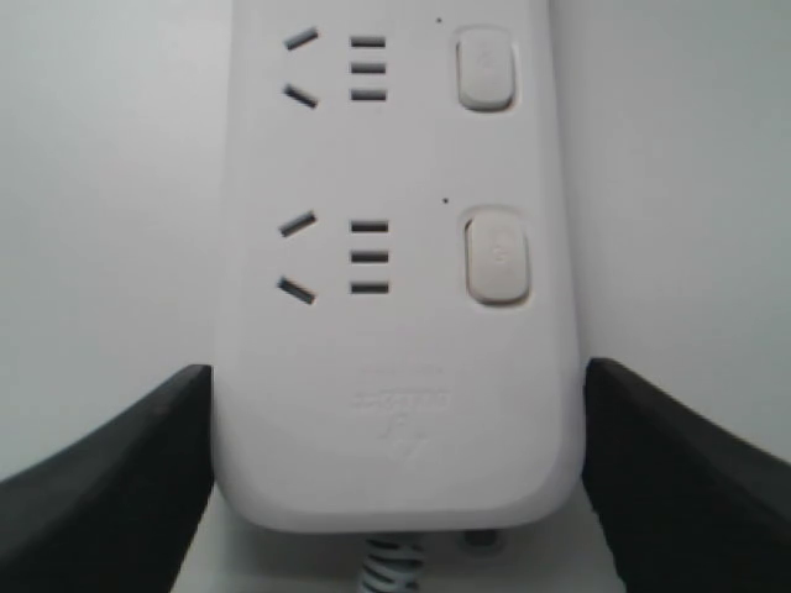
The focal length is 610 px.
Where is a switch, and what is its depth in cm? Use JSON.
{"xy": [498, 272], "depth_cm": 10.8}
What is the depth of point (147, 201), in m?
0.147
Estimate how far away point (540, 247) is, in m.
0.110
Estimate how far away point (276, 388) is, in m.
0.102
